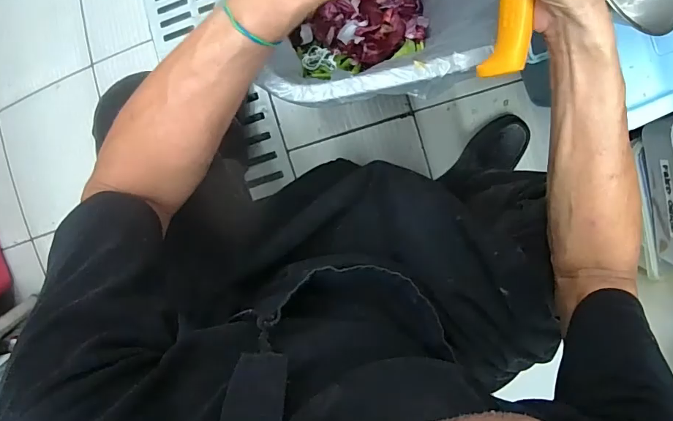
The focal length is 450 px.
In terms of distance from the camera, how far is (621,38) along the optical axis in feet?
1.403

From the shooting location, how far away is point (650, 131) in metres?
0.532

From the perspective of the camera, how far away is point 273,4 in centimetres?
26.8

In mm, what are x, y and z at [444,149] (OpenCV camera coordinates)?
(215, -119, 871)

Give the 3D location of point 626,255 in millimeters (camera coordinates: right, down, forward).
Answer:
(237, 45, 316)

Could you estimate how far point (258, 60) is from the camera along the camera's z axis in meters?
0.302

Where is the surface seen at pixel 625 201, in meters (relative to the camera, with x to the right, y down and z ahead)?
(0.228, -0.001, 0.305)

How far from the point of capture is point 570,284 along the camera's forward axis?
34.8 centimetres

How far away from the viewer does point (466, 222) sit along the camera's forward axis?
48.1 cm

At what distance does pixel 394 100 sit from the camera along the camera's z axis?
846 millimetres

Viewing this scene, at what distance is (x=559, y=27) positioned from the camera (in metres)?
0.275

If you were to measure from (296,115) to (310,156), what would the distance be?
8.4cm

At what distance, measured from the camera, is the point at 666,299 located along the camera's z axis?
58.6 centimetres
